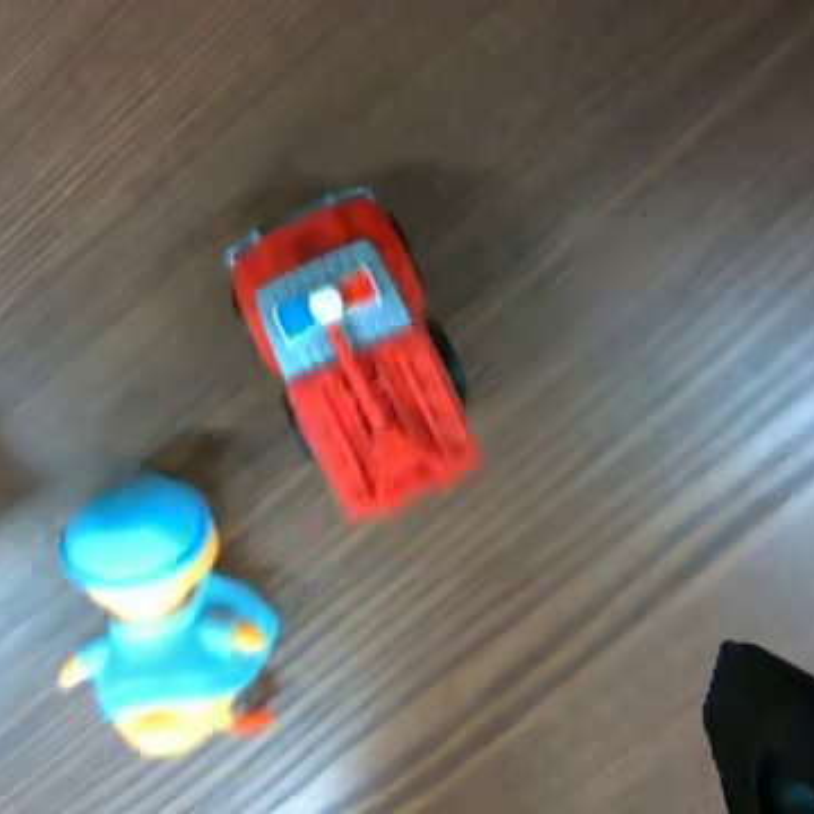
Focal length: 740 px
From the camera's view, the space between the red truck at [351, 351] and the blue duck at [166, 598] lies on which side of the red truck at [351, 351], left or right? left
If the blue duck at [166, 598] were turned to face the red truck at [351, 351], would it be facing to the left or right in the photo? right
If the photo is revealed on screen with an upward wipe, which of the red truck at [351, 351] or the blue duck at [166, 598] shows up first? the blue duck
